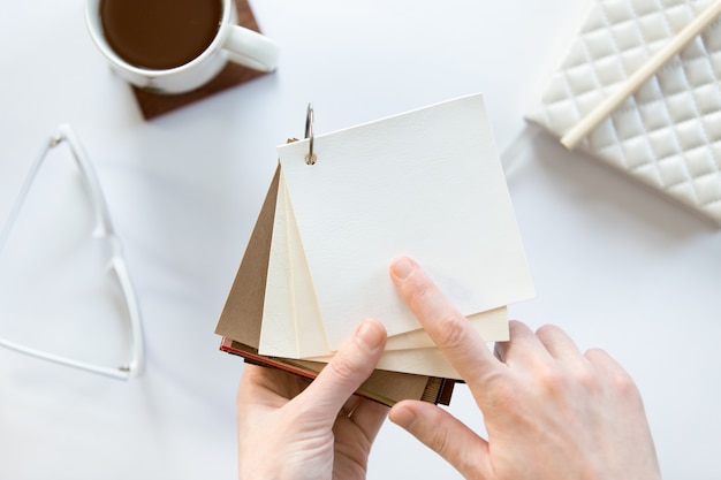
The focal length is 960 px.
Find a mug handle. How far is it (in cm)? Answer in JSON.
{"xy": [251, 48], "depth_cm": 48.3}
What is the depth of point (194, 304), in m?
0.557
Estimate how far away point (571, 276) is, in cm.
56.4
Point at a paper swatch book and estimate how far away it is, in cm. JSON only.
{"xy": [385, 222], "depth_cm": 45.5}
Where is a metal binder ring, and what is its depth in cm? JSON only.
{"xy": [310, 135], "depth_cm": 44.5}
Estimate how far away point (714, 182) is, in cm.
54.8
